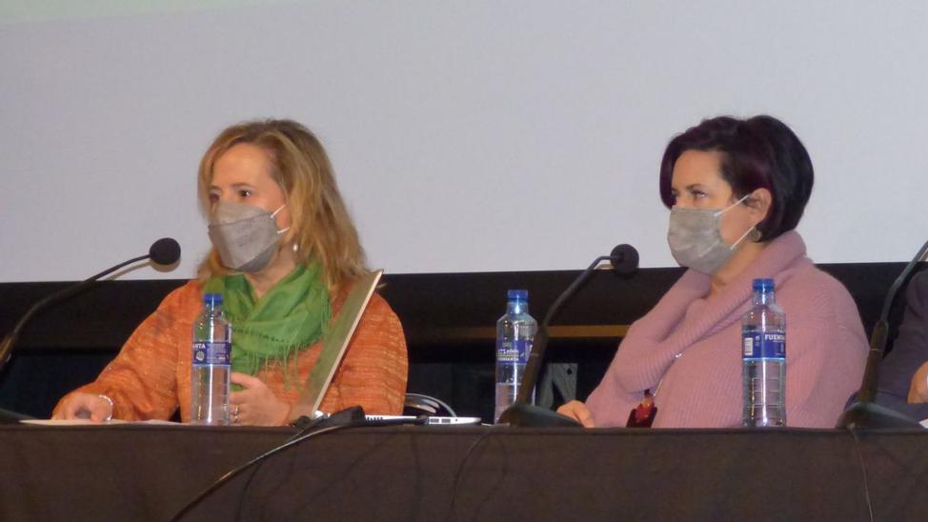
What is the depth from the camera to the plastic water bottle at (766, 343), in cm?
492.6
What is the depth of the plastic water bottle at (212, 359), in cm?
488.7
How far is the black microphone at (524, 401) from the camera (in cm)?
394.1
